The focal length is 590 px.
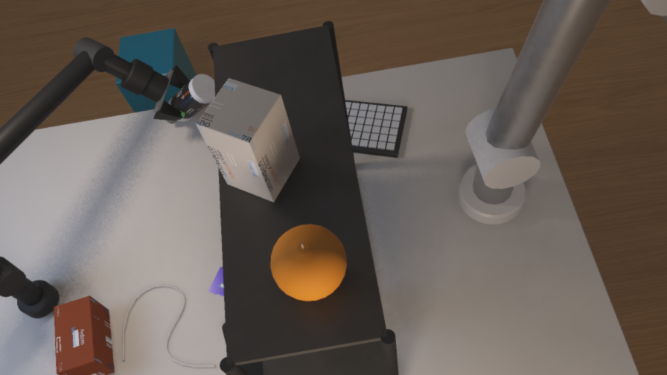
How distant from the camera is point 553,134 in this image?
226.8cm

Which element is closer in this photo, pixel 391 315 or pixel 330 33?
pixel 330 33

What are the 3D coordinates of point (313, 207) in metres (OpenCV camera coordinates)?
(-0.025, 0.025, 0.730)

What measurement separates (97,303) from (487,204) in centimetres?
75.2

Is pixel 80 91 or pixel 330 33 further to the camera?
pixel 80 91

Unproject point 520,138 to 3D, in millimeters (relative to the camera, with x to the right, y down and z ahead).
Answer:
(296, -78, 928)

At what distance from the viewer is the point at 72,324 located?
103.6 cm

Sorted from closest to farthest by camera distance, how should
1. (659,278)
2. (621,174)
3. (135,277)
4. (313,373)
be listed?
(313,373) < (135,277) < (659,278) < (621,174)

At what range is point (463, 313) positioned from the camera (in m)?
1.046

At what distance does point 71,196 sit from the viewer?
1.277 meters

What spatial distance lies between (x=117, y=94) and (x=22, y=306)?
170.2 cm

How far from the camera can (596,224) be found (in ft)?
6.754

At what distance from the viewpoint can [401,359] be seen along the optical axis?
3.339 ft

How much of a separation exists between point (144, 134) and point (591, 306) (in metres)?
0.994

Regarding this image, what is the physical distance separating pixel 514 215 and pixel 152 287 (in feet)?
2.323

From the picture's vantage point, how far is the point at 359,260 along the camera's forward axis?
0.686 m

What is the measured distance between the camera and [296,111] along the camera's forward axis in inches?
31.91
